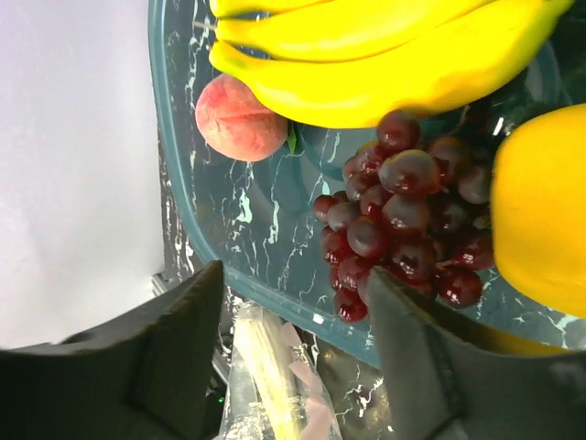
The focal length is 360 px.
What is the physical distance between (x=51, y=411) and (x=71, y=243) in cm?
65.4

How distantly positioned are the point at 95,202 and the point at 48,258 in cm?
12.4

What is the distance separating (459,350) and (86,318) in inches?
31.38

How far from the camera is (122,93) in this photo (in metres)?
0.530

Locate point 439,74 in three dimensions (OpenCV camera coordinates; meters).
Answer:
(0.062, -0.065, 0.155)

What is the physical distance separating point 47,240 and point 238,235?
1.202 ft

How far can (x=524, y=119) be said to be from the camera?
177 mm

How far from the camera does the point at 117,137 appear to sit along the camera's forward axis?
22.09 inches

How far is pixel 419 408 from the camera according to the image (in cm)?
8.6

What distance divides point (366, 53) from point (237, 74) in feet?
0.255

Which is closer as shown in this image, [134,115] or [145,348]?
[145,348]

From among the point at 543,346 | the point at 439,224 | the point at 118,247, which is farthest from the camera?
the point at 118,247

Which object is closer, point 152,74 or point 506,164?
point 506,164

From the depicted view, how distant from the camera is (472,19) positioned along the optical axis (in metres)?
0.143

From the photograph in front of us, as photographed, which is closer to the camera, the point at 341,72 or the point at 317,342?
the point at 341,72

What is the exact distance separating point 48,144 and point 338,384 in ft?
1.649

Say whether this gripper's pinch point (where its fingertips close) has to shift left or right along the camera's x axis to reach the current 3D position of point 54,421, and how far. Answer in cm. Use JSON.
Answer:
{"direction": "left", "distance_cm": 3.4}

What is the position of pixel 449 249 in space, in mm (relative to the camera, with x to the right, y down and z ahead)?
(70, 12, 164)

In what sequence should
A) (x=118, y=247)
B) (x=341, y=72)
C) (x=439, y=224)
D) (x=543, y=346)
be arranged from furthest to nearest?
1. (x=118, y=247)
2. (x=341, y=72)
3. (x=439, y=224)
4. (x=543, y=346)

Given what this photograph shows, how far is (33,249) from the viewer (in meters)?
0.569

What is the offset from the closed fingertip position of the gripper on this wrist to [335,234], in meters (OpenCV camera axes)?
(0.022, -0.014, 0.039)

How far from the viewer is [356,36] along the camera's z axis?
0.174m

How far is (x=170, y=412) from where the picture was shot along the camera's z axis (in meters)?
0.090

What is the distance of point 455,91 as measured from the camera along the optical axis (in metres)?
0.156

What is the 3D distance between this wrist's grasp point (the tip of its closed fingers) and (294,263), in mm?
208

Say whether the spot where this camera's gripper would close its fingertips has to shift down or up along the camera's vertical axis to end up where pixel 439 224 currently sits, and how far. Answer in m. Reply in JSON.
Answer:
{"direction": "up", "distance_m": 0.019}

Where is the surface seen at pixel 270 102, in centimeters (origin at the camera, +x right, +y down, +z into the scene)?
(-1.6, -7.3, 21.6)
